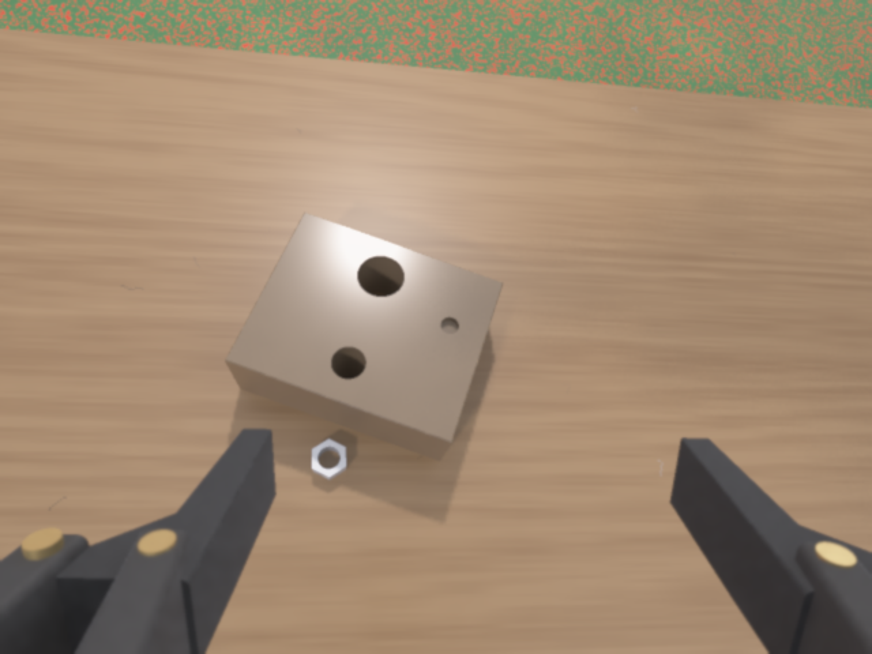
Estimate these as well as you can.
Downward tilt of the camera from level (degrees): 65
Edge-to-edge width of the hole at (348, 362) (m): 0.013
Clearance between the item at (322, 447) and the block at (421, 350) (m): 0.008
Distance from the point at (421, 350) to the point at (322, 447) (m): 0.055
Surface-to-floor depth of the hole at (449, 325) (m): 0.003
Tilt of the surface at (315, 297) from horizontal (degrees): 0
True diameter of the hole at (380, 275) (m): 0.019
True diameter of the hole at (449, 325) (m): 0.007
